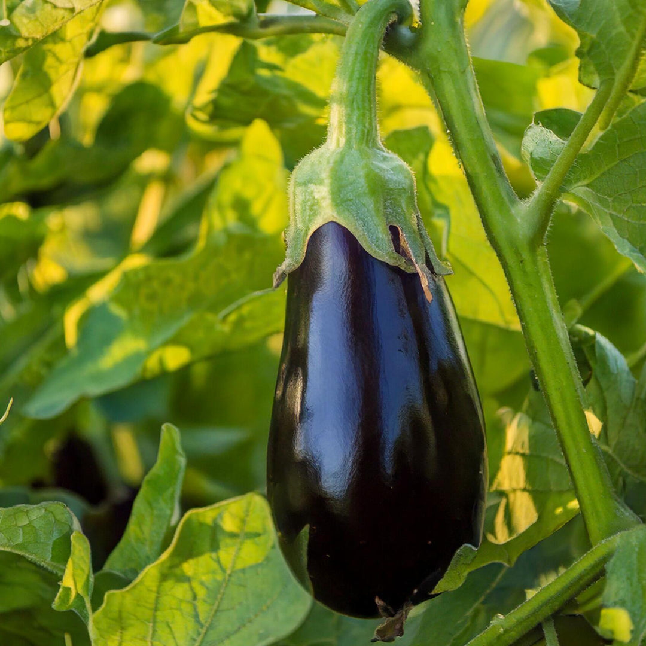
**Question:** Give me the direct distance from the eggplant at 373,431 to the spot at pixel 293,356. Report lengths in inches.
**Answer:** 1.7 inches.

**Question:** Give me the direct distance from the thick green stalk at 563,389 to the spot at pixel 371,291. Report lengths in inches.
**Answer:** 3.2 inches.

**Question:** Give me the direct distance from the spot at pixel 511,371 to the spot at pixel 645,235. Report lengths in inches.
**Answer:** 9.3 inches.

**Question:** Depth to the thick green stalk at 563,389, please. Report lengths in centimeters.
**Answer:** 52.9 centimeters.

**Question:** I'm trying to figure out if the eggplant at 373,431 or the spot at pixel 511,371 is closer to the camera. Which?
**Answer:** The eggplant at 373,431.

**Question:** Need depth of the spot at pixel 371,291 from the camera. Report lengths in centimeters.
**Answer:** 52.4 centimeters.

